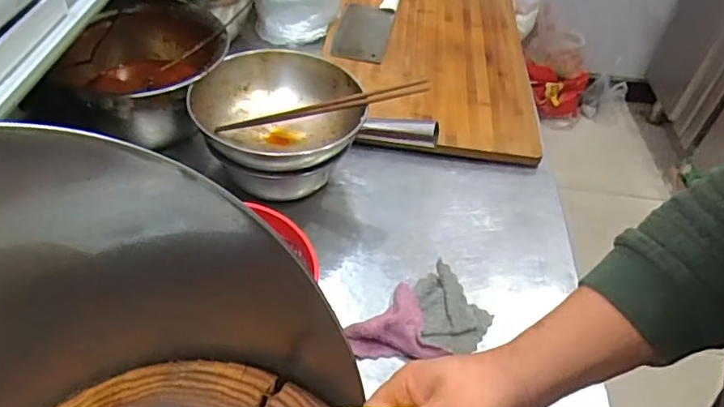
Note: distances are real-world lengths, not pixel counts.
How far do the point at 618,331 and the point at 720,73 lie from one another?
67.50 inches

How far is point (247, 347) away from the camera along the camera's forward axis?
1.753 ft

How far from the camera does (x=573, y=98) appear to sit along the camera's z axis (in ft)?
7.337

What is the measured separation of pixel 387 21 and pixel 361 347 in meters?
0.699

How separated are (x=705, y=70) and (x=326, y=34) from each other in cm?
142.4

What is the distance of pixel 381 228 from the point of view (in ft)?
2.498

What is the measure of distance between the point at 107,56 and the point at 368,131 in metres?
0.478

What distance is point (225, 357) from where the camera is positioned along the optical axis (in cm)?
53.3

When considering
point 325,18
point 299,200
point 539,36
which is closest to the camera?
point 299,200

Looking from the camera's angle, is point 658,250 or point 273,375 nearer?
point 658,250

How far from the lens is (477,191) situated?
2.759 feet

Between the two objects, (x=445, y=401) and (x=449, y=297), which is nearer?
(x=445, y=401)

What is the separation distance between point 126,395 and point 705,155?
1989mm

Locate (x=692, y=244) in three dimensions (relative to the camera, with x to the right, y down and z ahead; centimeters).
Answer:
(22.5, 2.7, 40.4)

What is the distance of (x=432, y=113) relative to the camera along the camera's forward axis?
907mm

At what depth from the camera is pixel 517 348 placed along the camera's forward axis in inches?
16.79

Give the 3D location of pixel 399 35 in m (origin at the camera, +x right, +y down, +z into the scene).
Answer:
(0.069, -0.312, 1.035)

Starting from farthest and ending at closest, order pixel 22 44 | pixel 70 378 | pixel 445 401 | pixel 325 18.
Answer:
pixel 325 18 → pixel 70 378 → pixel 22 44 → pixel 445 401

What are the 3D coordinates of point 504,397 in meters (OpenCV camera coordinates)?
(0.097, 0.132, 0.400)

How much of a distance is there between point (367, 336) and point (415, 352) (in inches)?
2.15

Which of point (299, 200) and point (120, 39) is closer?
point (299, 200)

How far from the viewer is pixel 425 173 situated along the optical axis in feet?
2.817

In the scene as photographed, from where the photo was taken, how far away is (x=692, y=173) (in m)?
1.995
